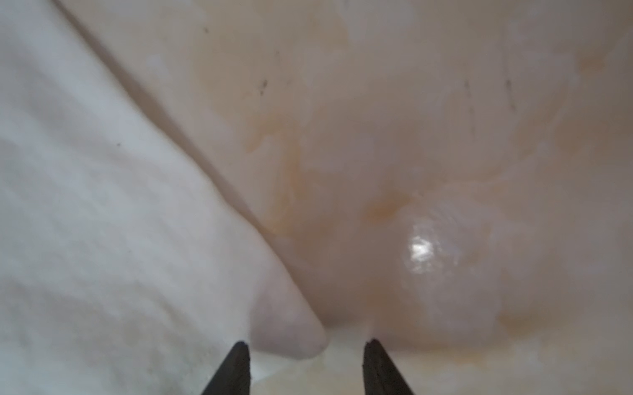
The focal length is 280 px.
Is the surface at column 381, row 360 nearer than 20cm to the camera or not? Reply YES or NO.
YES
